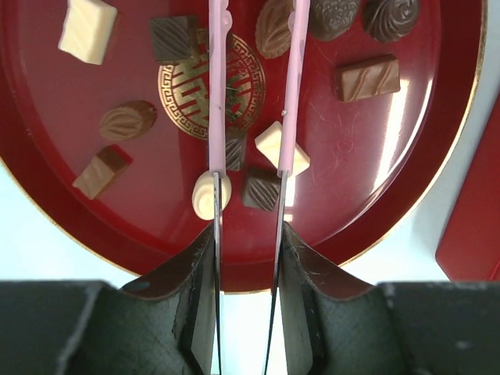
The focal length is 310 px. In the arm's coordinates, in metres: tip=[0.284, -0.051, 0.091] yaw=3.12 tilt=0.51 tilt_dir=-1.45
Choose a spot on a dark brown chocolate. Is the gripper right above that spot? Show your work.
Dark brown chocolate: pixel (261, 185)
Where the gripper would land: (257, 182)
Offset right in the image ≈ 0.003 m
Offset up in the image ≈ -0.002 m
Image right, in the arm's axes = (cos(yaw), sin(yaw)) = (cos(3.12), sin(3.12)) = (-1.000, 0.022)
Image up, in the arm's axes = (-sin(yaw), cos(yaw)) = (-0.022, -1.000)
Move = offset right * image right + offset up * image up = 0.003 * (-1.000, 0.022) + (-0.002) * (-0.022, -1.000) = (-0.003, 0.002) m
New position = tip + move = (0.284, -0.051) + (-0.003, 0.002) = (0.281, -0.049) m
Distance to move = sqrt((-0.003)^2 + 0.002^2) = 0.004 m
Lined up (within 0.02 m)? 0.004 < 0.02, so yes
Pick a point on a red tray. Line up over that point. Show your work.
Red tray: pixel (56, 97)
Where the gripper would land: (257, 182)
Offset right in the image ≈ -0.140 m
Offset up in the image ≈ 0.055 m
Image right, in the arm's axes = (cos(yaw), sin(yaw)) = (cos(3.12), sin(3.12)) = (-1.000, 0.022)
Image up, in the arm's axes = (-sin(yaw), cos(yaw)) = (-0.022, -1.000)
Move = offset right * image right + offset up * image up = -0.140 * (-1.000, 0.022) + 0.055 * (-0.022, -1.000) = (0.139, -0.058) m
New position = tip + move = (0.284, -0.051) + (0.139, -0.058) = (0.423, -0.109) m
Distance to move = sqrt(0.139^2 + (-0.058)^2) = 0.151 m
Lined up to begin with (within 0.02 m)? 0.151 >= 0.02, so no
